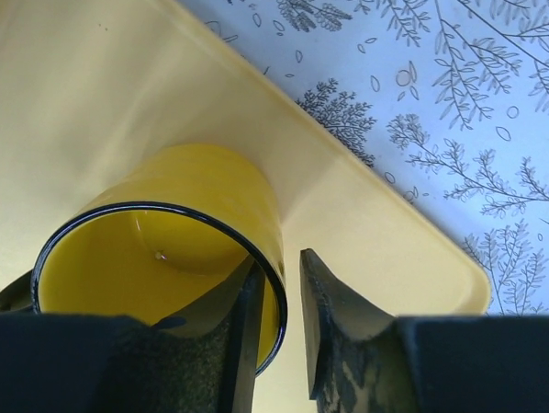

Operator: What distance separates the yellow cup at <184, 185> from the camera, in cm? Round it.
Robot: ~13 centimetres
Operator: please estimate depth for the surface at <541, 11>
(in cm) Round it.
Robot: ~16 centimetres
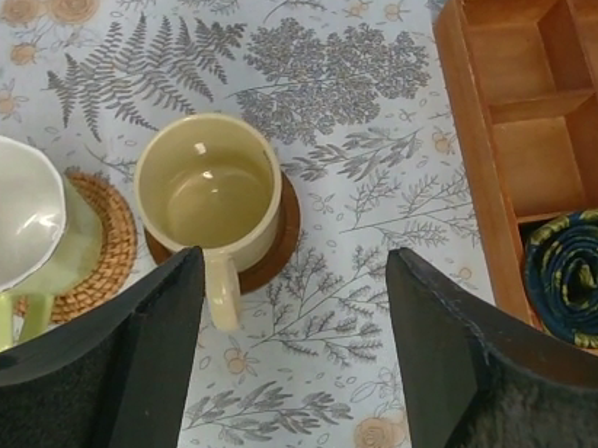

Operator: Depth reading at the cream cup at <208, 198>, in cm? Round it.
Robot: ~40 centimetres
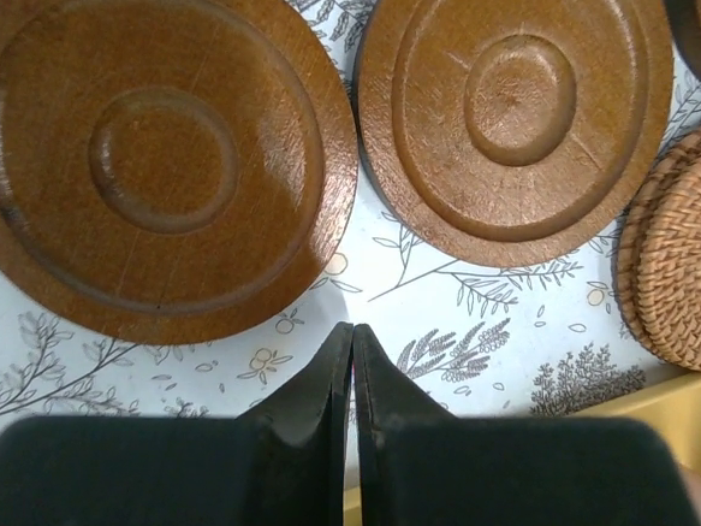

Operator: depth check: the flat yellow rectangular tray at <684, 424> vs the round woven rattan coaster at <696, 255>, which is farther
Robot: the flat yellow rectangular tray
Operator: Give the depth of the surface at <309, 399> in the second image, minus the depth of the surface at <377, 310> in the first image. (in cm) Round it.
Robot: 31 centimetres
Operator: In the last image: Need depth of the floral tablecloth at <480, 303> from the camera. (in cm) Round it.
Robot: ~17 centimetres
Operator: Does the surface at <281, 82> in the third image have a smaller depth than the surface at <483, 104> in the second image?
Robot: yes
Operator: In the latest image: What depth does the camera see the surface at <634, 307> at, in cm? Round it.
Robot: ~18 centimetres
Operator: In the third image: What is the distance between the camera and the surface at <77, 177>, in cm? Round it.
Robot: ~13 centimetres
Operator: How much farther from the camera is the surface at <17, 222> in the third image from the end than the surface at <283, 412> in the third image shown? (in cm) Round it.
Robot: 13 centimetres
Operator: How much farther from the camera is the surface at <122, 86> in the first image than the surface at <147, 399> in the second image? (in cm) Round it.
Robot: 8 centimetres
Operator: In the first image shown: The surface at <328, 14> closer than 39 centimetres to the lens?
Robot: yes
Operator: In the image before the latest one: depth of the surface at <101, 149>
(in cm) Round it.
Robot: ~42 centimetres
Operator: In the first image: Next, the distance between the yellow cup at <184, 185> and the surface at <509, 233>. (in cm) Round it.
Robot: ~19 centimetres
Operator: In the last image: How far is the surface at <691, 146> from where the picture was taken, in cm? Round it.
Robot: ~17 centimetres
